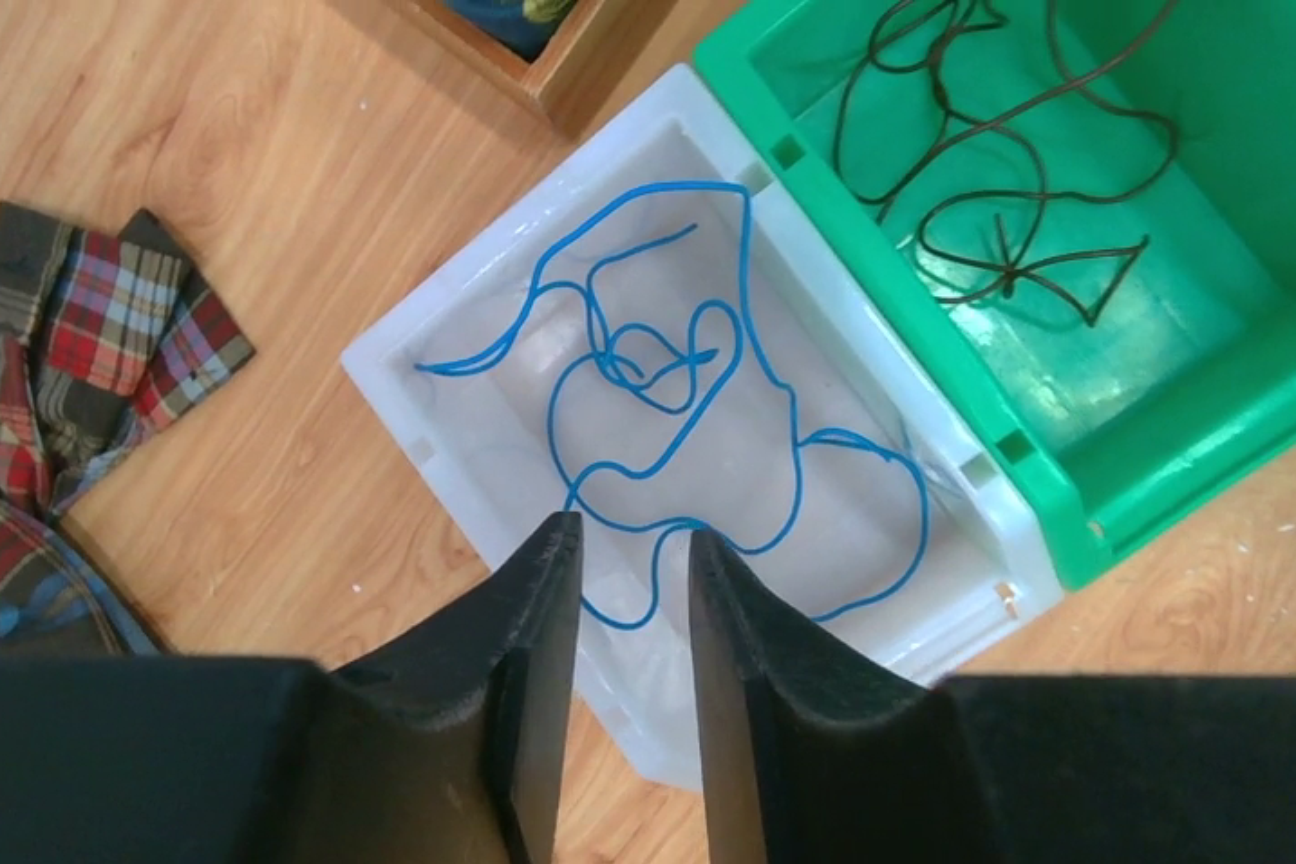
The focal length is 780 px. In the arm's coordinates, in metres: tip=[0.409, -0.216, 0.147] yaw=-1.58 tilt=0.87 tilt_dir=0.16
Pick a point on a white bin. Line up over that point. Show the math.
White bin: at (467, 423)
Going straight down, the gripper lands at: (709, 488)
Gap right in the image ≈ -0.066 m
Gap up in the image ≈ 0.021 m
Image right, in the arm's axes = (cos(yaw), sin(yaw)) = (cos(-1.58), sin(-1.58)) = (-0.009, -1.000)
Image up, in the arm's axes = (-sin(yaw), cos(yaw)) = (1.000, -0.009)
Move = gap right × image right + gap up × image up = -0.066 × (-0.009, -1.000) + 0.021 × (1.000, -0.009) = (0.022, 0.066) m
New position = tip + move = (0.409, -0.216) + (0.022, 0.066) = (0.431, -0.150) m
Distance to move = √(0.022² + 0.066²) = 0.070 m
Lined up to begin with (within 0.02 m)? 0.070 ≥ 0.02, so no
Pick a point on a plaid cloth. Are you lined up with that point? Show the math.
Plaid cloth: at (103, 335)
Going straight down, the gripper lands at: (709, 488)
Gap right in the image ≈ -0.231 m
Gap up in the image ≈ 0.053 m
Image right, in the arm's axes = (cos(yaw), sin(yaw)) = (cos(-1.58), sin(-1.58)) = (-0.009, -1.000)
Image up, in the arm's axes = (-sin(yaw), cos(yaw)) = (1.000, -0.009)
Move = gap right × image right + gap up × image up = -0.231 × (-0.009, -1.000) + 0.053 × (1.000, -0.009) = (0.055, 0.231) m
New position = tip + move = (0.409, -0.216) + (0.055, 0.231) = (0.464, 0.015) m
Distance to move = √(0.055² + 0.231²) = 0.237 m
Lined up (within 0.02 m)? 0.237 ≥ 0.02, so no
